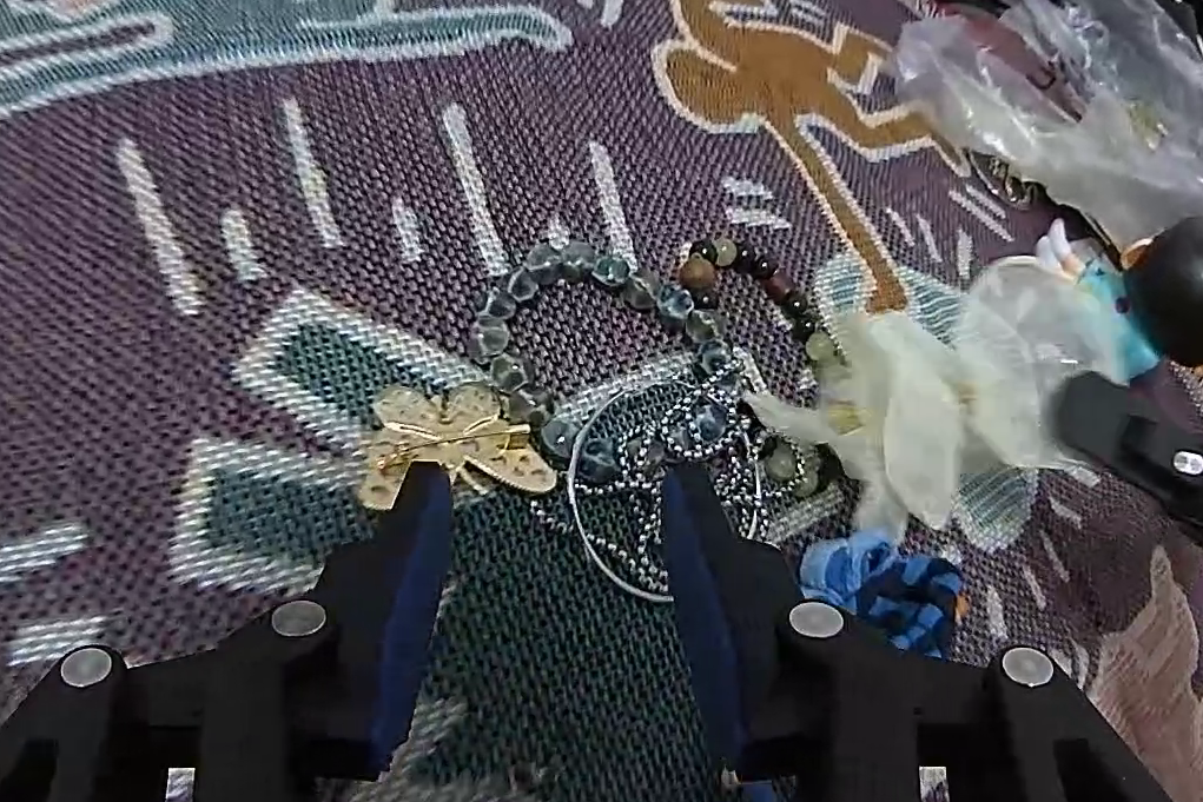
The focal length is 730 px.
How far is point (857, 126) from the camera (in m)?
0.290
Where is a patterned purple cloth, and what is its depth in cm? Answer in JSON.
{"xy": [169, 120], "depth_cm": 17.6}
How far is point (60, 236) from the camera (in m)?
0.147
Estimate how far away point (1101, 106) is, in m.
0.266
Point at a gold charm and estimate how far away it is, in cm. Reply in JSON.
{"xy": [463, 433], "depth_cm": 15.1}
